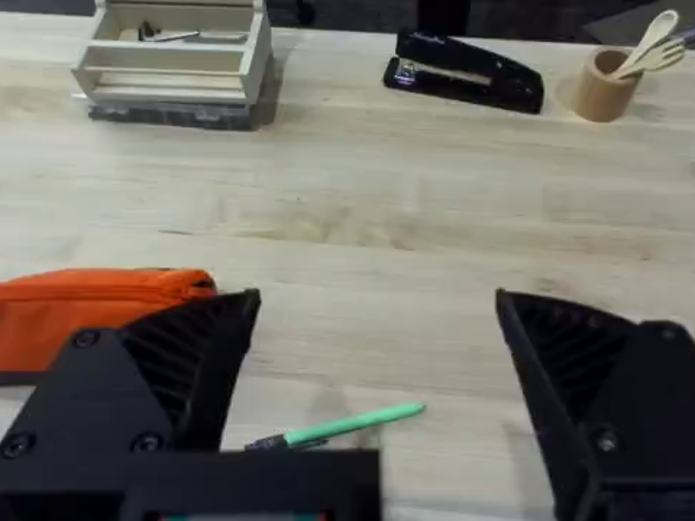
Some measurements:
<question>Tell me the distance from the viewpoint to the bag at pixel (55, 314).</question>
<answer>16.1 inches</answer>
<question>Need the farther of the black stapler at pixel (462, 75) and the light green pen at pixel (336, 426) from the camera.</question>
<answer>the black stapler</answer>
<question>Give me the depth of point (465, 278).</question>
<answer>19.6 inches</answer>
<question>What is the depth value of the small cup at pixel (607, 84)?</question>
<answer>21.1 inches</answer>
<question>Seen from the camera, which is farther off, point (446, 138) or point (433, 324)?</question>
<answer>point (446, 138)</answer>
